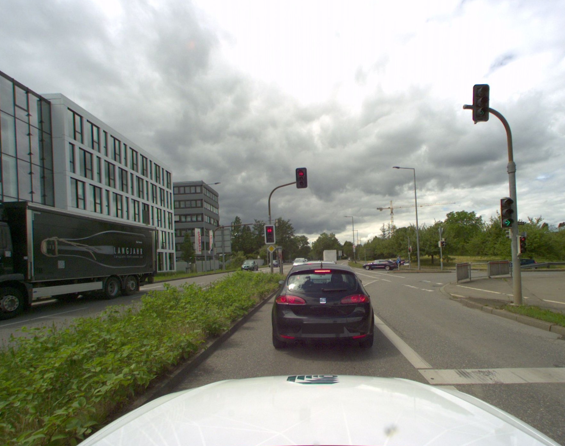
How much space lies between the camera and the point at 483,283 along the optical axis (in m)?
15.0

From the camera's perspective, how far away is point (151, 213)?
50.2 meters

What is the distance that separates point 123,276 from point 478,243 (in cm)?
5065

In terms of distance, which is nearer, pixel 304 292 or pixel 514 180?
pixel 304 292

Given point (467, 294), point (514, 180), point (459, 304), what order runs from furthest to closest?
point (467, 294) > point (459, 304) > point (514, 180)

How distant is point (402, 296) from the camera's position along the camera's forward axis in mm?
11503

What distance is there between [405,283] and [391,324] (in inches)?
464

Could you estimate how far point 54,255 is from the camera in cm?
1101

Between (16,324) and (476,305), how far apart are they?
12.7 metres

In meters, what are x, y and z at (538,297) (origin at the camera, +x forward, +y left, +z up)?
(10.10, -9.18, -2.60)

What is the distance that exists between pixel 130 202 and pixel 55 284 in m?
35.6

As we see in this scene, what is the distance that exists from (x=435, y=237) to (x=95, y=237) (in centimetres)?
4194

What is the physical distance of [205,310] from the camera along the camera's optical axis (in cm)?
650

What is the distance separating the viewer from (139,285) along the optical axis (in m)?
15.8

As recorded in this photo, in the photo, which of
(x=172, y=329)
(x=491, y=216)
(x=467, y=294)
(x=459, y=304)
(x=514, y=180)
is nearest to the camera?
(x=172, y=329)

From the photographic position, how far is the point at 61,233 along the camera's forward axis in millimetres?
11525

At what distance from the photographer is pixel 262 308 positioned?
31.2 feet

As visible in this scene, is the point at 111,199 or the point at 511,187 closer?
the point at 511,187

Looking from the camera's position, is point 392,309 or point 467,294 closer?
point 392,309

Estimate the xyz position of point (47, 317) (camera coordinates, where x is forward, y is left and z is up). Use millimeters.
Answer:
(9496, 6845, -2789)

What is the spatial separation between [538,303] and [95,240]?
1581cm

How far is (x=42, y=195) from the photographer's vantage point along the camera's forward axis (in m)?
33.2

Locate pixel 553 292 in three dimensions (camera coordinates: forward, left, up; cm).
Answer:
(1124, -1083, -269)
